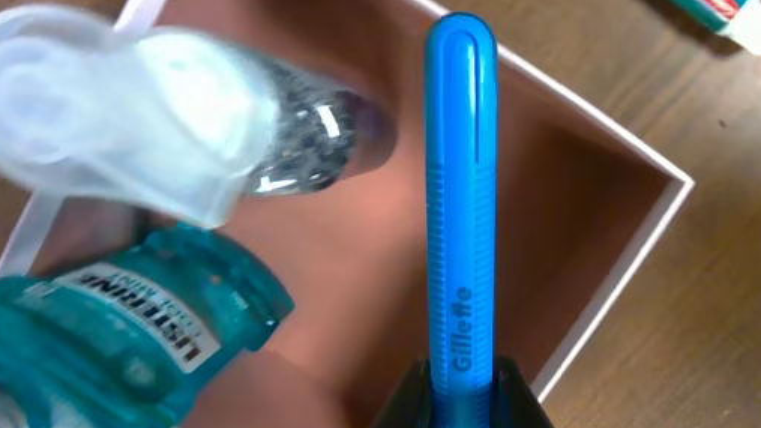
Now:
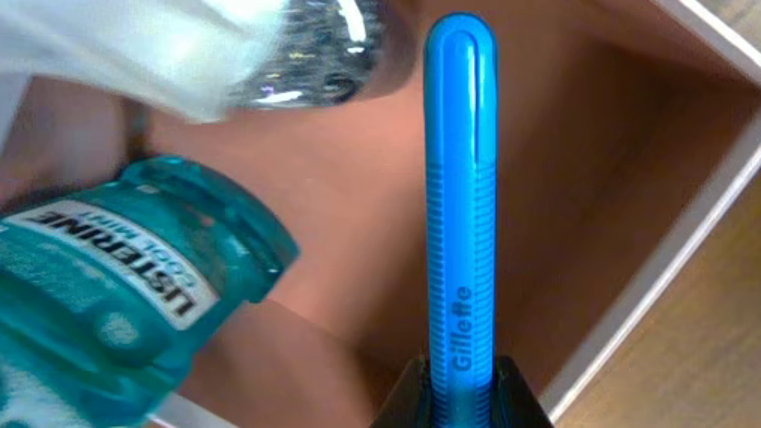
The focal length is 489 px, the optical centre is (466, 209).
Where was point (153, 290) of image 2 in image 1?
[167, 339]
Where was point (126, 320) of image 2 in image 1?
[144, 364]
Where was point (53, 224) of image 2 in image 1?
[90, 284]
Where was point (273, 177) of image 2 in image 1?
[274, 241]
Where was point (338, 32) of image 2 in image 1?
[320, 137]
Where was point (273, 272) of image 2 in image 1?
[270, 324]
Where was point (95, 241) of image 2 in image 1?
[122, 297]
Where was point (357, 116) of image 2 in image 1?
[347, 188]
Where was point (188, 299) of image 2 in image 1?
[195, 347]
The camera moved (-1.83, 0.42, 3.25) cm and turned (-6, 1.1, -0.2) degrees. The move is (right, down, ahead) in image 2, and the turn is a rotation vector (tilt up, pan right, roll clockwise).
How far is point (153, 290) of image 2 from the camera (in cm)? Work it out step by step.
In image 1: (167, 339)
Lens distortion: small
Corrected for the turn = (167, 339) rotated by (6, -1.1, 0.2) degrees = (160, 286)
Parallax in x = 160 - 153 = 7 px, too small to triangulate
Estimated depth ~ 14.3 cm
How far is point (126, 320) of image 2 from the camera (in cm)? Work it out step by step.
In image 1: (144, 364)
Lens distortion: small
Corrected for the turn = (144, 364) rotated by (6, -1.1, 0.2) degrees = (139, 310)
Parallax in x = 139 - 126 = 13 px
Pixels from centre = 139 - 466 = -327 px
Depth = (focal length * move right - pixels from centre * move ahead) / parallax = (489 * (-1.83) - (-327) * 3.25) / 13 = (-894.87 - (-1062.75)) / 13 = 167.88 / 13 = 12.9 cm
